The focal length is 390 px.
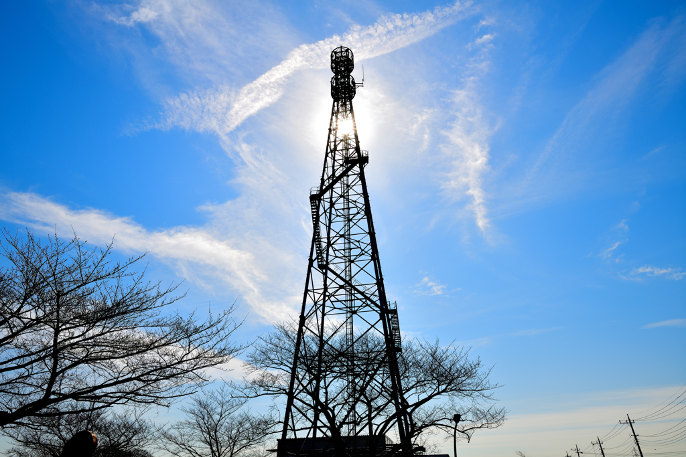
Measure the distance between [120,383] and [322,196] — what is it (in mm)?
15625

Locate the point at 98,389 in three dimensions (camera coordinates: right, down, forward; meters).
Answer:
(-4.56, 3.00, 7.24)

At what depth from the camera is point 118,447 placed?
67.8ft

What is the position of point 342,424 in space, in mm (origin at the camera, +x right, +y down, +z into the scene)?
(-15, 8884, 17578)

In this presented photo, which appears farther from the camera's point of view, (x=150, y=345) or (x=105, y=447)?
(x=105, y=447)

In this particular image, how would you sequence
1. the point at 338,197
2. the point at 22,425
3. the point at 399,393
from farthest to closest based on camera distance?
the point at 338,197 → the point at 399,393 → the point at 22,425

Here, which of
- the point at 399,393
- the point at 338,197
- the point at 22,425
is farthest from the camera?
the point at 338,197

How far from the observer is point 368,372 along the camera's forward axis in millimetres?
17500

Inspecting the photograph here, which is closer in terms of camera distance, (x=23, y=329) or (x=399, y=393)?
(x=23, y=329)

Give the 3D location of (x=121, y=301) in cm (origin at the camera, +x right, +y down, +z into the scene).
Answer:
(-467, 154, 819)

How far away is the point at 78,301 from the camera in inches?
305

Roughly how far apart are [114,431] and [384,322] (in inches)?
758

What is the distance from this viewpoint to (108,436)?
23.2 meters

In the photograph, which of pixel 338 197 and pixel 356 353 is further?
pixel 338 197

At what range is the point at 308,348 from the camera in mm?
19297

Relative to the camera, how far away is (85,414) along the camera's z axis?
69.4 feet

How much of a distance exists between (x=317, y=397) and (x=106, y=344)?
39.0 feet

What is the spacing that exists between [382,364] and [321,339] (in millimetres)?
3209

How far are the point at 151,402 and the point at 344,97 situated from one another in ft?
66.5

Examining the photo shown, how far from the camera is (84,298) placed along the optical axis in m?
7.86

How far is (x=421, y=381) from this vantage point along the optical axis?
18.6 m

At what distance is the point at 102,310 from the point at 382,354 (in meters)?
13.5

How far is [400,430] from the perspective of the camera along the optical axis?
16.7 metres
